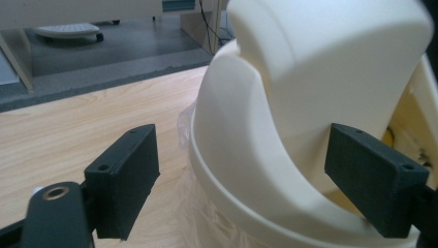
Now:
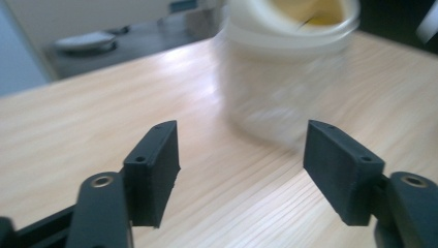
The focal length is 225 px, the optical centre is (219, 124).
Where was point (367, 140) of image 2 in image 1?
out of view
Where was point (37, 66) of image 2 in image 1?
[0, 55]
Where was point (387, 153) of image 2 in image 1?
out of view
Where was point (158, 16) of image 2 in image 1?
[151, 14]
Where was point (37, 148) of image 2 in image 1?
out of view
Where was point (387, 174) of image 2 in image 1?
out of view
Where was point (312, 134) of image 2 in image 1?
on the gripper
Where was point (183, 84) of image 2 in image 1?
hidden
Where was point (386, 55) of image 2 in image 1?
hidden
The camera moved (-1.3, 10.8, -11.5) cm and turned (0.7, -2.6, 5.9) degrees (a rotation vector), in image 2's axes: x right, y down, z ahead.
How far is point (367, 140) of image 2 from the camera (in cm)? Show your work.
In image 1: out of view, so can't triangulate
Depth ≈ 29.9 cm
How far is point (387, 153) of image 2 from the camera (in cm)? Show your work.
In image 1: out of view, so can't triangulate
Depth ≈ 28.2 cm
